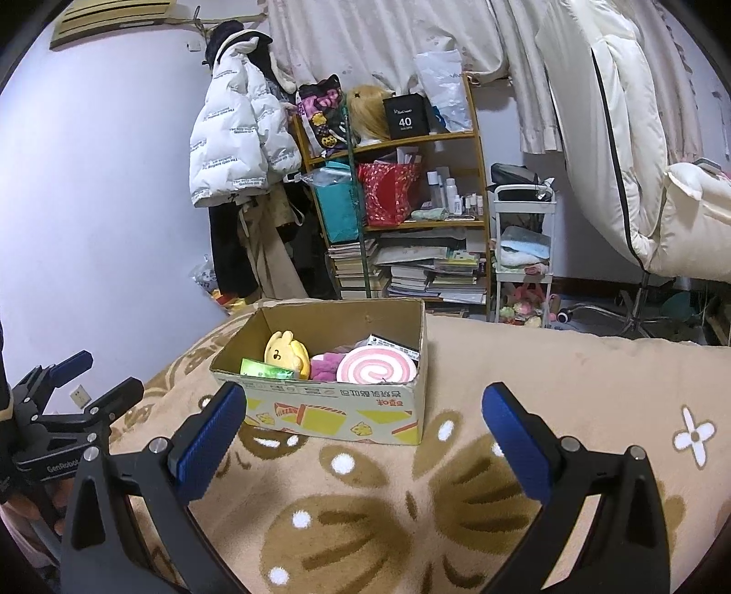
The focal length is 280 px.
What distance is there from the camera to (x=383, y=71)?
91.1 centimetres

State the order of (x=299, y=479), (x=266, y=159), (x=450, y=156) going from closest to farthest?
(x=299, y=479) → (x=266, y=159) → (x=450, y=156)

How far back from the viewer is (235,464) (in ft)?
0.99

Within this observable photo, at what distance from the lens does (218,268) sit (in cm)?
115.5

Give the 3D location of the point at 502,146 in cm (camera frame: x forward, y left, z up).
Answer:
(94.6, -57.9, 65.7)

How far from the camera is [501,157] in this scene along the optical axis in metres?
0.97

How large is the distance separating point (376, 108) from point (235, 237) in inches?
31.20

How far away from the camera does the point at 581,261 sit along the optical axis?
1.02 m

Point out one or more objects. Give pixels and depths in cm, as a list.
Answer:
- box (337, 406): 27.3 cm

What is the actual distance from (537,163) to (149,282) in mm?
1801

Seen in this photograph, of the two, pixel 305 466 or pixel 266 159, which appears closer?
pixel 305 466

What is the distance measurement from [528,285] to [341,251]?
822mm

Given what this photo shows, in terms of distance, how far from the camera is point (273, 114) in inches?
34.99

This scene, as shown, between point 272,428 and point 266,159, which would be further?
point 266,159

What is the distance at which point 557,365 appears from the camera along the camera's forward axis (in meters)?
0.33

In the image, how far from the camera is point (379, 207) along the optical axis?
105.6 cm

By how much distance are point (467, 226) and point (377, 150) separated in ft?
1.50

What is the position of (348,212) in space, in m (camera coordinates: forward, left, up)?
(1.068, 0.062, 0.357)
